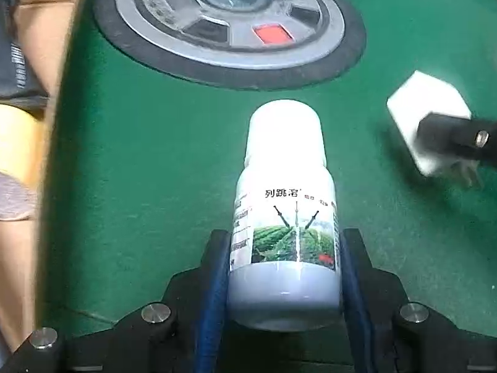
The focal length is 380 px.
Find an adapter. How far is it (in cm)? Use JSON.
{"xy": [422, 107], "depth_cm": 18.8}
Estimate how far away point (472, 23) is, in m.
0.417
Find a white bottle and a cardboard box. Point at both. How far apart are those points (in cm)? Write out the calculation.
White bottle: at (286, 215), depth ≈ 11.1 cm
Cardboard box: at (57, 73), depth ≈ 15.5 cm
Gap in the image plane ≈ 12.0 cm
Depth gap = 15.5 − 11.1 = 4.4 cm
Total distance = √(gap in the image plane² + depth gap²) = √(12.0² + 4.4²) = 12.8 cm
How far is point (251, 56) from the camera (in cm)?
25.5
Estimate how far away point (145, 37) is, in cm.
24.3
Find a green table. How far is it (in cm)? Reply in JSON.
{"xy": [403, 5], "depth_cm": 38.7}
